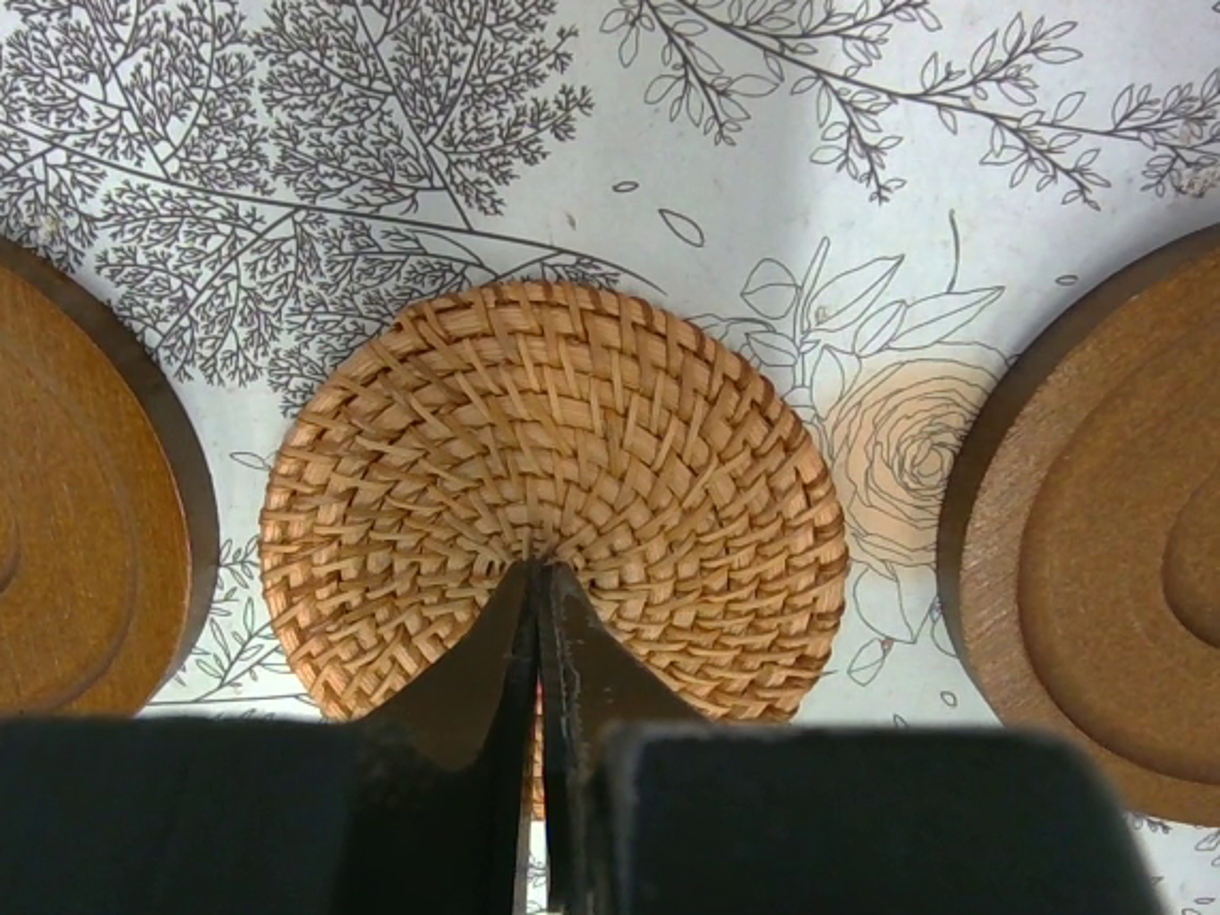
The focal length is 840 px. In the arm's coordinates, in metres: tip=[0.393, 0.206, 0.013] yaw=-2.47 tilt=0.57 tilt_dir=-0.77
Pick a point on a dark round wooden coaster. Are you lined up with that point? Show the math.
Dark round wooden coaster: at (1080, 517)
Going straight down, the gripper lands at: (542, 578)
Error right in the picture ≈ 0.090 m
Error up in the picture ≈ 0.015 m
Picture right, in the arm's axes = (cos(yaw), sin(yaw)) = (cos(-2.47), sin(-2.47)) = (-0.783, -0.622)
Picture up, in the arm's axes = (-sin(yaw), cos(yaw)) = (0.622, -0.783)
Move = error right × picture right + error up × picture up = 0.090 × (-0.783, -0.622) + 0.015 × (0.622, -0.783) = (-0.061, -0.068) m
Goal = tip + move = (0.393, 0.206) + (-0.061, -0.068) = (0.332, 0.138) m
Length of the move = √((-0.061)² + (-0.068)²) = 0.091 m
Lined up (within 0.02 m)? 0.091 ≥ 0.02, so no
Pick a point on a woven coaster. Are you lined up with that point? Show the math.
Woven coaster: at (559, 421)
Going straight down, the gripper lands at: (542, 578)
Error right in the picture ≈ 0.003 m
Error up in the picture ≈ 0.030 m
Picture right, in the arm's axes = (cos(yaw), sin(yaw)) = (cos(-2.47), sin(-2.47)) = (-0.783, -0.622)
Picture up, in the arm's axes = (-sin(yaw), cos(yaw)) = (0.622, -0.783)
Move = error right × picture right + error up × picture up = 0.003 × (-0.783, -0.622) + 0.030 × (0.622, -0.783) = (0.016, -0.025) m
Goal = tip + move = (0.393, 0.206) + (0.016, -0.025) = (0.409, 0.181) m
Length of the move = √(0.016² + (-0.025)²) = 0.030 m
Lined up (within 0.02 m)? 0.030 ≥ 0.02, so no
